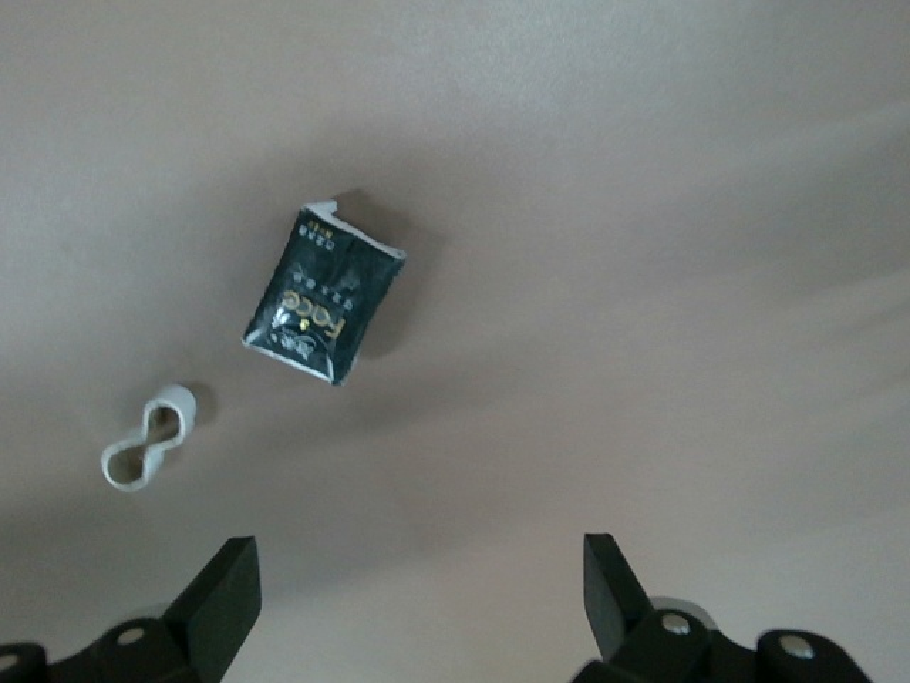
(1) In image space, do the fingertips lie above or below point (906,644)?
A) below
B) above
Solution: B)
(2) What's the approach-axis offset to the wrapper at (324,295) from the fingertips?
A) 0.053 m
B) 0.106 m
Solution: B)
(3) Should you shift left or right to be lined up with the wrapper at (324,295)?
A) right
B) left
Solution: B)
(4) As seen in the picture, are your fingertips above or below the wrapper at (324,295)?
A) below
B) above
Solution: A)
